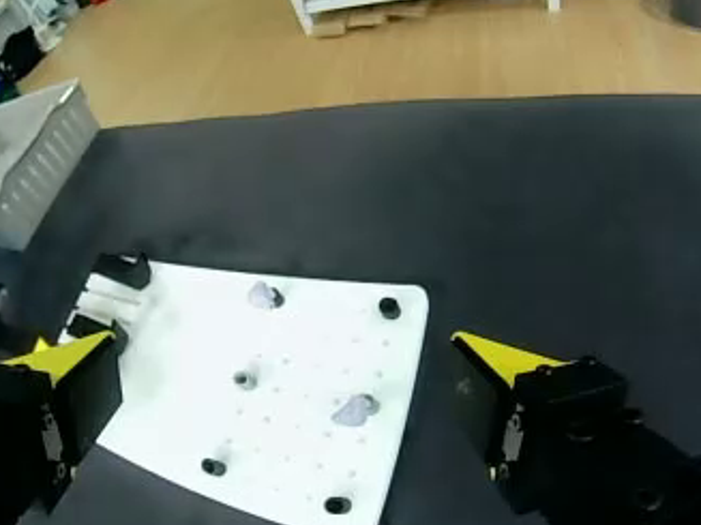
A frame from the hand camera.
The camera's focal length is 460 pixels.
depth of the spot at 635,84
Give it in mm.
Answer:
1236
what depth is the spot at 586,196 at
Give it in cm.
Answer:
28
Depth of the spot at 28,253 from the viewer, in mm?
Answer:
439
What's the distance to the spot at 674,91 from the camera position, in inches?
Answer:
46
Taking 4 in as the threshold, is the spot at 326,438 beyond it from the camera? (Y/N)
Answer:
Y
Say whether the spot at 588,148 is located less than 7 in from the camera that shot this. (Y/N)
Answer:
N
